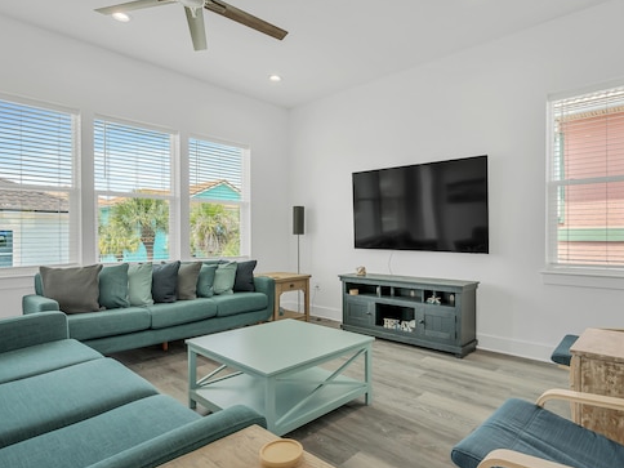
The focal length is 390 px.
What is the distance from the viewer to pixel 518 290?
357 centimetres

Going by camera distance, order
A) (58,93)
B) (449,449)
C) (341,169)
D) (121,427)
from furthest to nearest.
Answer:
1. (341,169)
2. (58,93)
3. (449,449)
4. (121,427)

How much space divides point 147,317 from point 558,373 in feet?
11.8

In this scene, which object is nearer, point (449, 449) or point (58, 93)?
point (449, 449)

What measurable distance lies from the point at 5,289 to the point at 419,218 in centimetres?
402

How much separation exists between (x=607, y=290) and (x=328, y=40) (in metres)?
3.37

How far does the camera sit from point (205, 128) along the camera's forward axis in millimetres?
5061

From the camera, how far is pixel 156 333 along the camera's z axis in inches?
145

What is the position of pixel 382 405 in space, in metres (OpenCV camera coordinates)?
(0.49, 1.17, 2.63)

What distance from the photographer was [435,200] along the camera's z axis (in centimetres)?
412

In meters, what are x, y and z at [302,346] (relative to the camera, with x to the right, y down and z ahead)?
(-0.06, 0.73, 2.55)

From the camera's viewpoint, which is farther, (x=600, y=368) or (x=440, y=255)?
(x=440, y=255)

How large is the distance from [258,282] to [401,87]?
2.84m

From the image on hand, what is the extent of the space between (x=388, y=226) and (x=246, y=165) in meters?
2.24

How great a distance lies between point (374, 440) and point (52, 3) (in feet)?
13.6

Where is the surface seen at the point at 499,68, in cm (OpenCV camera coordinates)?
(183, -160, 370)

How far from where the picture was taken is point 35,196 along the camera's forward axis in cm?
392

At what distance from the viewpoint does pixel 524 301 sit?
139 inches

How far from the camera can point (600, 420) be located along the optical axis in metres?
1.66

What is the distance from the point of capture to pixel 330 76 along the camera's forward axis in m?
4.75

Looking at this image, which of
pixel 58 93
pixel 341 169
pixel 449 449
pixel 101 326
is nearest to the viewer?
pixel 449 449

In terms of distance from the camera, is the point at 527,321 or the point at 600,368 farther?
the point at 527,321

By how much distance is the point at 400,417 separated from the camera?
96.4 inches
